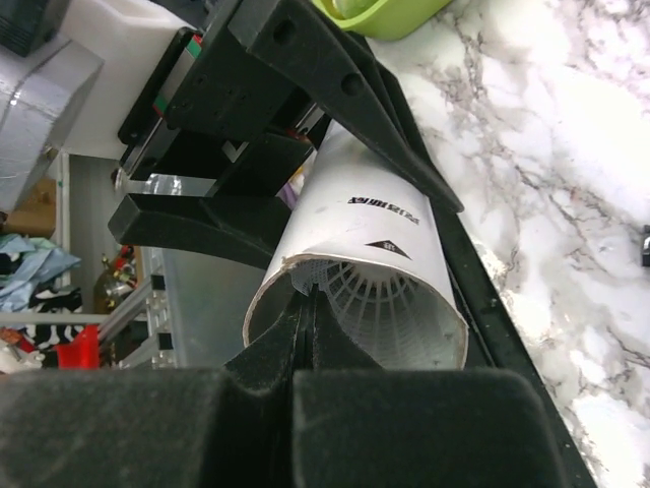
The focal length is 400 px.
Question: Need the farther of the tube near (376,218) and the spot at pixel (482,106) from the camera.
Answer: The spot at pixel (482,106)

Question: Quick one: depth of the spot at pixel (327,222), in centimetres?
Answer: About 12.8 centimetres

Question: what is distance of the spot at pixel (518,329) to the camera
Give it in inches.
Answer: About 13.1 inches

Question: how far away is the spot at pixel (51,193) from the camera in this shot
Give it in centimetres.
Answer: About 202.8 centimetres

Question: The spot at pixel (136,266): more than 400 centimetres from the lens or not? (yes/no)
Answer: No

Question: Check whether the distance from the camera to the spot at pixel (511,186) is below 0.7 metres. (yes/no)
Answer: Yes

